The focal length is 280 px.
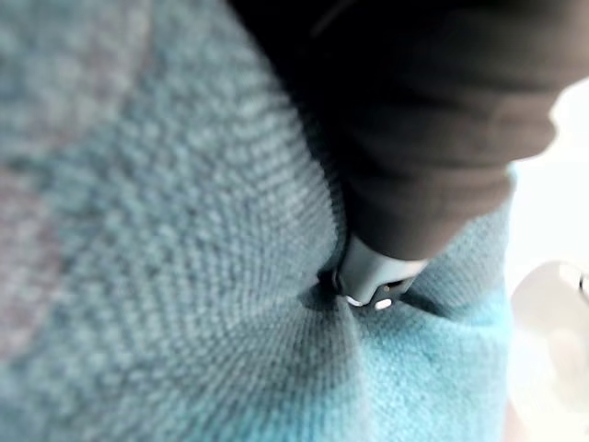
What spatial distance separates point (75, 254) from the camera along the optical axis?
4.1 cm

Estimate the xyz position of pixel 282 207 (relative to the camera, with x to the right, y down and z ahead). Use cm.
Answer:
(-0.5, -0.5, 6.2)

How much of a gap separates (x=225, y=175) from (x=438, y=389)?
0.294 feet

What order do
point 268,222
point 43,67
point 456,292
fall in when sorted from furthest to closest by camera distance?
point 456,292 > point 268,222 > point 43,67

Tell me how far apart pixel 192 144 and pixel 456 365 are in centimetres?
9.8

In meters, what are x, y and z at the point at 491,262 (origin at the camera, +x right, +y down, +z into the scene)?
(0.059, 0.011, 0.087)

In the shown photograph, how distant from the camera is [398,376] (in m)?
0.086

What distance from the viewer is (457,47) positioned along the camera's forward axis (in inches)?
1.88

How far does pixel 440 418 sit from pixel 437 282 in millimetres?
42

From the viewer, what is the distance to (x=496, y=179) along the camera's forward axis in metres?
0.063

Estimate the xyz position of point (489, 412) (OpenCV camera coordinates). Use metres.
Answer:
(0.065, 0.065, 0.097)

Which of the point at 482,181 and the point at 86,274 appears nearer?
the point at 86,274

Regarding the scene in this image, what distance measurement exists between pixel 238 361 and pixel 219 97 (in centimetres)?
5.4

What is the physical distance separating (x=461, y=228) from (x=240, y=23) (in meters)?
0.068

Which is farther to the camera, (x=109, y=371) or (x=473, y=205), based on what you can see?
(x=473, y=205)

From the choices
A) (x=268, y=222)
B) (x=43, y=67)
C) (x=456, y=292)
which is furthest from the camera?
(x=456, y=292)

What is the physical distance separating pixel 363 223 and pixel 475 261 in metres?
0.041

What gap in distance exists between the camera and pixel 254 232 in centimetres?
5.9

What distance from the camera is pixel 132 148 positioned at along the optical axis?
45 mm

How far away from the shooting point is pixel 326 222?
74 mm

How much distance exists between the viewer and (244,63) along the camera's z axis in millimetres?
52

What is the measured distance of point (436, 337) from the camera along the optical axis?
91mm
